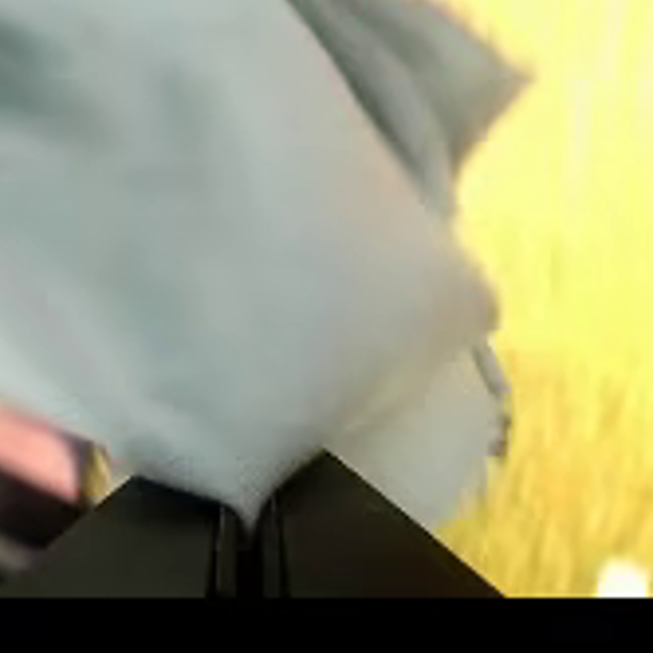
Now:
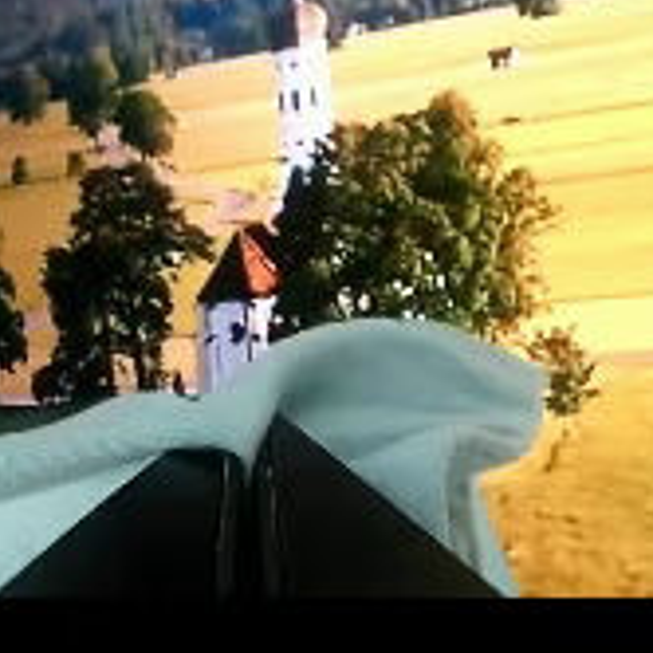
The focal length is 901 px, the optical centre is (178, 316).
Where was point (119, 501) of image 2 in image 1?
on the gripper
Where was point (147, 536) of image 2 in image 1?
on the gripper
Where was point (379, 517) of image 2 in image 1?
on the gripper
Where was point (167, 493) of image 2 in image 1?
on the gripper
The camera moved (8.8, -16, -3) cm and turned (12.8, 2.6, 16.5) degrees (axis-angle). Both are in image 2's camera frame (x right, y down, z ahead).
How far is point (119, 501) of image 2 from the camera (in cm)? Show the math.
In image 1: it moves with the camera, so can't triangulate
Depth by eye ≈ 12.8 cm
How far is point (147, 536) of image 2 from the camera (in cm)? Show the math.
In image 1: it moves with the camera, so can't triangulate
Depth by eye ≈ 11.5 cm
